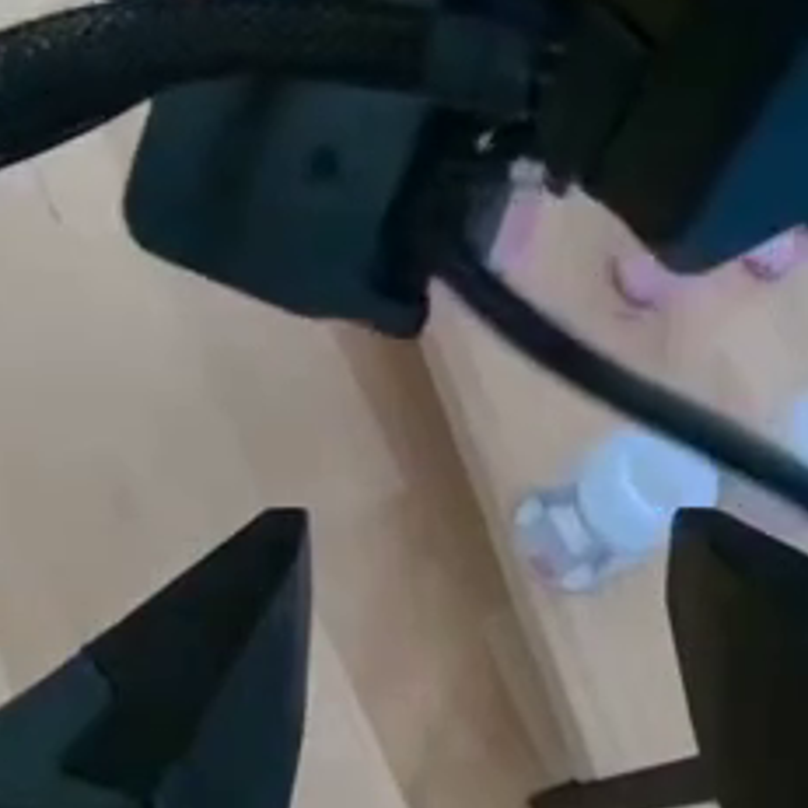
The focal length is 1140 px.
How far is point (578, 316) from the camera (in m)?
0.38
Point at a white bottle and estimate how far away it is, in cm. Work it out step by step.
Position in the image: (596, 519)
Edge pixels: (582, 465), (649, 554)
Size in the image = √((649 - 582)² + (554 - 465)²) = 111 px
Actual size ≈ 2.9 cm
Distance from the camera = focal length × actual size / size in the image = 1140 × 2.9 / 111 = 29.8 cm
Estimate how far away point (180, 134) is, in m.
0.18
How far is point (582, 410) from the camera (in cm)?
36.3
